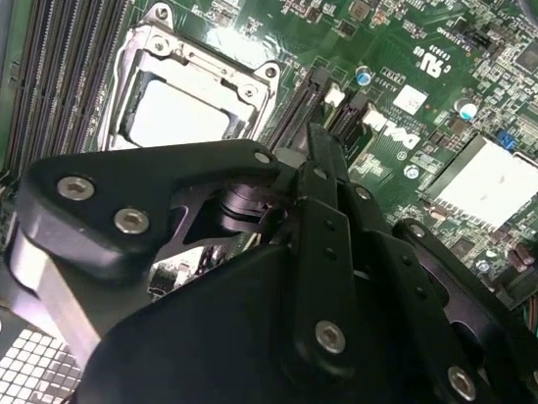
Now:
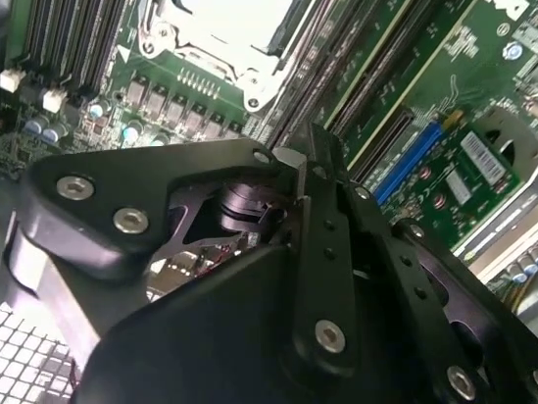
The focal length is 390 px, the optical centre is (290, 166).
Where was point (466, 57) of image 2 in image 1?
[374, 175]
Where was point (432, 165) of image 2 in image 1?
hidden
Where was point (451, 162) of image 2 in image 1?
hidden
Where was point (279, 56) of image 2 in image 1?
hidden
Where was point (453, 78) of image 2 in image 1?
hidden
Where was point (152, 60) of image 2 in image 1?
hidden
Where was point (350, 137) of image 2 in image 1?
hidden
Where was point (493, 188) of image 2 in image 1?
hidden
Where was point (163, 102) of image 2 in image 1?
hidden
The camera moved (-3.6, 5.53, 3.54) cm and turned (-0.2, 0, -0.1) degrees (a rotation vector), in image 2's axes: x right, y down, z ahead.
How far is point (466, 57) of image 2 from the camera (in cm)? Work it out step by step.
In image 1: (374, 175)
Lens distortion: small
With the camera's turn undone = (374, 175) rotated by (0.2, 0, 0.1) degrees = (374, 174)
Shift in y = 174 - 57 = 117 px
Pixels from centre = 174 - 166 = 8 px
Depth = (focal length × move down - pixels from centre × move ahead) / shift = (390 × 5.53 - 8 × 3.54) / 117 = (2156.7 - 28.32) / 117 = 2128.38 / 117 = 18.2 cm
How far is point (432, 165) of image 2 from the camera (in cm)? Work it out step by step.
In image 1: hidden, so can't triangulate
Estimated depth ≈ 18.4 cm
